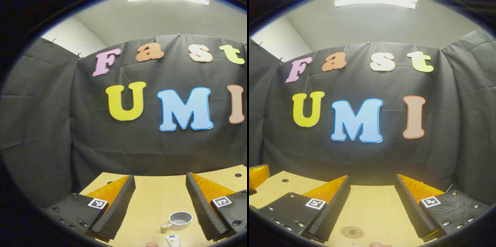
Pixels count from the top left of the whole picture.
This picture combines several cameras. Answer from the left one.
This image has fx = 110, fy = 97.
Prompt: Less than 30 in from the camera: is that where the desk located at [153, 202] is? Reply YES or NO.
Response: YES

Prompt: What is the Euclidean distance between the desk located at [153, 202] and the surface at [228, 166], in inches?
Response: The distance is about 27.0 in.

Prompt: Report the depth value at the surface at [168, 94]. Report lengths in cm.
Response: The camera is 70.7 cm from the surface at [168, 94].

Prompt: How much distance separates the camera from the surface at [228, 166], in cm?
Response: That's 48.9 cm.

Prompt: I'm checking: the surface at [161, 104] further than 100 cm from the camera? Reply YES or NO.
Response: NO

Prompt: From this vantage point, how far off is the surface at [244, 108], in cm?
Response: It's 41.1 cm away.

